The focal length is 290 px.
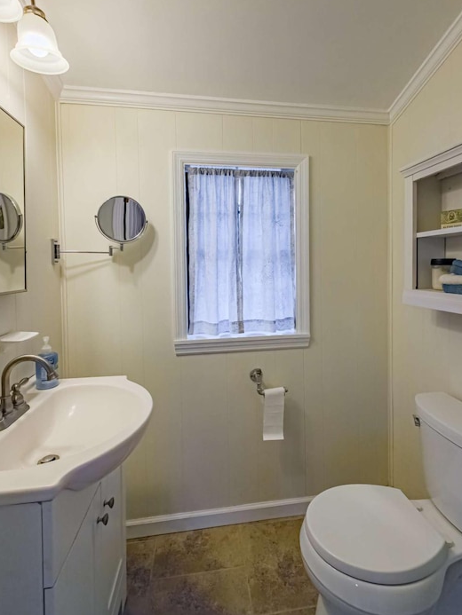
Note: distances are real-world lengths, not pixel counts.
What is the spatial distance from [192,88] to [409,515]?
1.98m

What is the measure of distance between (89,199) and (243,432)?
1.44 metres

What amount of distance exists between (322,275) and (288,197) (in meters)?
0.47

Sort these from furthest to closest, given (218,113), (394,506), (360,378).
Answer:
(360,378) → (218,113) → (394,506)

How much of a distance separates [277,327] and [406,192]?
0.92m

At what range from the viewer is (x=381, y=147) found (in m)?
1.51

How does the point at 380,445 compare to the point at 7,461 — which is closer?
the point at 7,461

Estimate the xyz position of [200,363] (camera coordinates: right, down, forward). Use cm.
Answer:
(-16, 28, 155)

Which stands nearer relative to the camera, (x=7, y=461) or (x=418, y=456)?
(x=7, y=461)

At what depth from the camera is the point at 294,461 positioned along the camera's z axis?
66.2 inches

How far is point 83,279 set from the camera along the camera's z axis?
143cm

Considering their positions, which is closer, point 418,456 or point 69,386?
point 69,386

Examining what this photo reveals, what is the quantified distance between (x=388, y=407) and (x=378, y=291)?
0.68 meters

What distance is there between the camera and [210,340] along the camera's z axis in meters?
1.51

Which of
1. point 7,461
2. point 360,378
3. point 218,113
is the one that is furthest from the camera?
point 360,378

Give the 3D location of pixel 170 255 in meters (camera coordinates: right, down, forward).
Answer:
(-0.31, -0.28, 1.45)

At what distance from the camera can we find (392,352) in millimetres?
1655

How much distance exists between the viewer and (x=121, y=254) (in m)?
1.42

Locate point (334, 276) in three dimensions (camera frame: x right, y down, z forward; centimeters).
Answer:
(58, -18, 158)

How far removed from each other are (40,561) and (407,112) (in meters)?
2.13

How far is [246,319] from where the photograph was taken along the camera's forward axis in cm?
159

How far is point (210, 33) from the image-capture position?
1068 millimetres

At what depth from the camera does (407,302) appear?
1.31m
